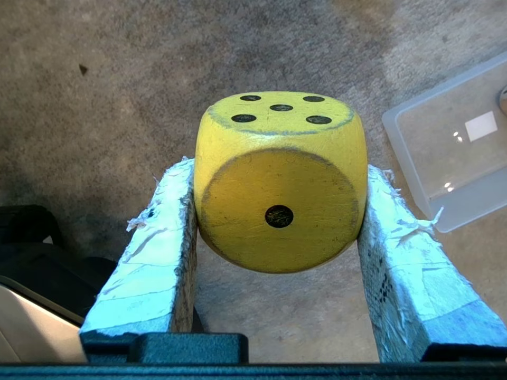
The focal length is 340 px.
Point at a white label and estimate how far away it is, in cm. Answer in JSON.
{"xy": [480, 125], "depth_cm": 48.7}
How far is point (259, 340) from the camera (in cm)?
58.5
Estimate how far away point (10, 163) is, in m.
0.51
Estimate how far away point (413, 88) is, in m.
0.47
